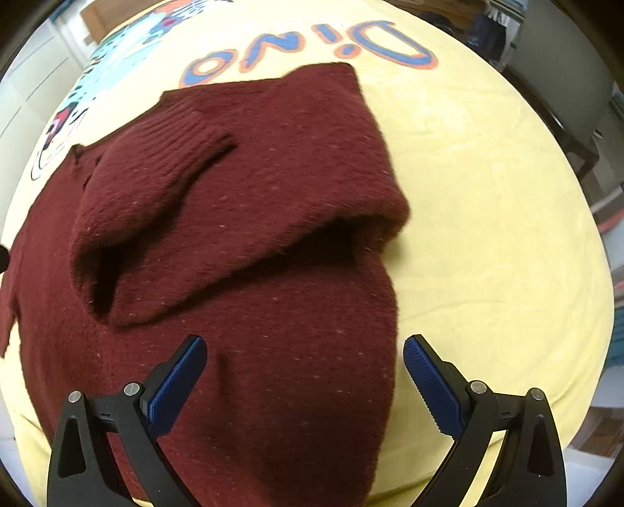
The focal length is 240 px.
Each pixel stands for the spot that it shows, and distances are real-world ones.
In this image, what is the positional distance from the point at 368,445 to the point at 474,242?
0.496 ft

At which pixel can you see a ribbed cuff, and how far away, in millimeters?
(183, 137), 154 millimeters

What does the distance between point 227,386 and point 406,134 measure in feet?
0.72

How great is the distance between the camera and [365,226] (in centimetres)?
12.4

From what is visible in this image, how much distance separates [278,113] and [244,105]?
0.134 ft

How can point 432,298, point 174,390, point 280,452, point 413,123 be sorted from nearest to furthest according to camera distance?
point 174,390 → point 280,452 → point 432,298 → point 413,123

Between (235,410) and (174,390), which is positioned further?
(235,410)

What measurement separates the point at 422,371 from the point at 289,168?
12.5 centimetres

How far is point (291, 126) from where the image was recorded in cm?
13.9

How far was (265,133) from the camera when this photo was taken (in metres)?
0.15

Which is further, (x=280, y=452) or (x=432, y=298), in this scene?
(x=432, y=298)

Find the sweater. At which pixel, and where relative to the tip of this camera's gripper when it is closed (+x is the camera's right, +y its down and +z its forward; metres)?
[242,273], offset (-0.040, -0.032, 0.010)

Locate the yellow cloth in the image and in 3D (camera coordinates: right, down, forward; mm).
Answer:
(488, 234), at (133, -24, 142)

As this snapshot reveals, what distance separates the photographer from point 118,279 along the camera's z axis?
14.1 cm

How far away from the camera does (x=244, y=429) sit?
0.12 m

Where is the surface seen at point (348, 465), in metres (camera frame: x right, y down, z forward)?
(0.024, 0.121, 0.109)

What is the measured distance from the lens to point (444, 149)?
159 millimetres

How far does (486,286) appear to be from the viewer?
0.14 metres

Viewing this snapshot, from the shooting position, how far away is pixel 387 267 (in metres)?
0.14

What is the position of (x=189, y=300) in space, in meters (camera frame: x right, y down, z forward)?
(-0.074, 0.021, 0.137)
